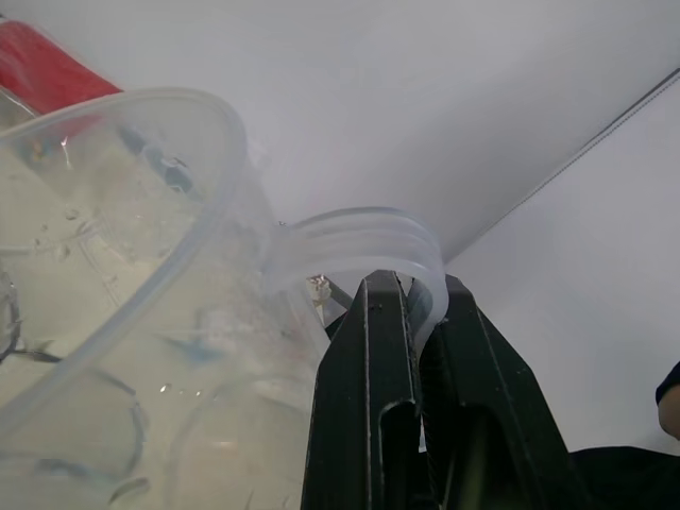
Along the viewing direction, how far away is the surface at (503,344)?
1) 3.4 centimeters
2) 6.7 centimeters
2
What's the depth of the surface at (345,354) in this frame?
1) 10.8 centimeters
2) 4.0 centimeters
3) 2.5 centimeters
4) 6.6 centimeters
4
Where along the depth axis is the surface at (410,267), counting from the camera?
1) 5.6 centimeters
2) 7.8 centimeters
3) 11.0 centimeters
2
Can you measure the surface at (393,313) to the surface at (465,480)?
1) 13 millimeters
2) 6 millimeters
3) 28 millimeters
3
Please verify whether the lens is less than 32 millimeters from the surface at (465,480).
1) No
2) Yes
1
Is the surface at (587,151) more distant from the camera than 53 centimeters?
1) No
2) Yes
2
